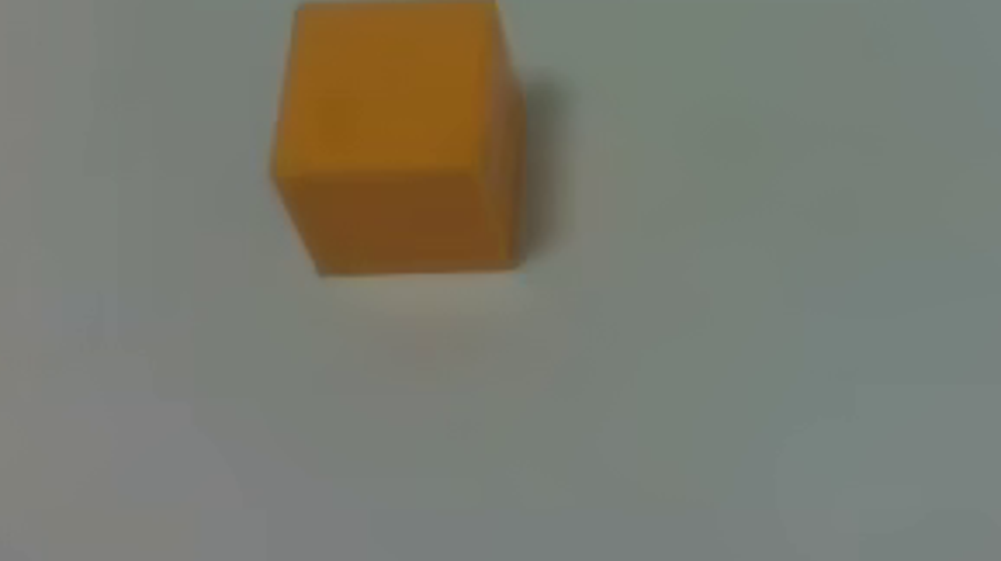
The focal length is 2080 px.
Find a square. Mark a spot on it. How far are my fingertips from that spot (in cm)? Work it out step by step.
Where the fingertips would meet: at (711, 559), depth ~ 12.0 cm
Square: at (396, 164), depth ~ 38.7 cm
Forward = object depth - fingertip depth = 38.7 - 12.0 = 26.7 cm
Right of the fingertips ~ -4.8 cm
Down from the fingertips ~ -0.4 cm
Distance = sqrt(forward**2 + right**2 + down**2) = sqrt(26.7**2 + (-4.8)**2 + (-0.4)**2) = 27.1 cm
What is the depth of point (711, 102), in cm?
43.3
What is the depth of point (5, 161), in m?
0.445
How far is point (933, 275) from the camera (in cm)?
40.2
